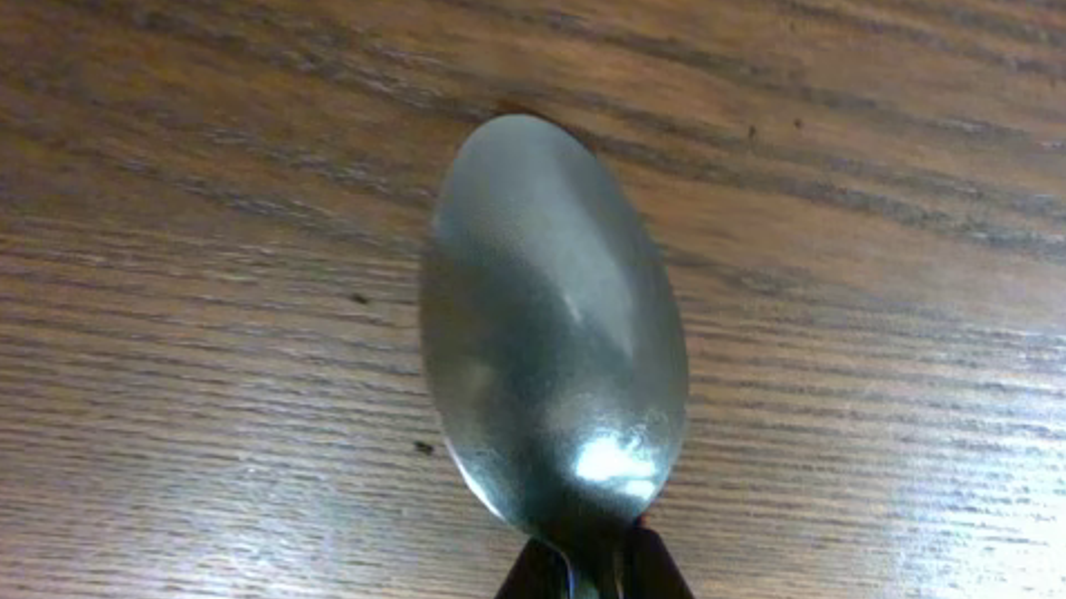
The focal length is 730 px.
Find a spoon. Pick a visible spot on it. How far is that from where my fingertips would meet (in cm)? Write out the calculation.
Where the fingertips would meet: pixel (593, 568), depth ≈ 9.5 cm
Spoon: pixel (555, 343), depth ≈ 8.1 cm
Ahead = object depth - fingertip depth = 8.1 - 9.5 = -1.4 cm
Right of the fingertips ≈ -0.4 cm
Down from the fingertips ≈ -3.0 cm
Total distance = √(ahead² + right² + down²) = √((-1.4)² + (-0.4)² + (-3.0)²) = 3.3 cm
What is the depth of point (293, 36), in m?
0.075
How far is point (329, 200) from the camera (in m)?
0.081
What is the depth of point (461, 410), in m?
0.087
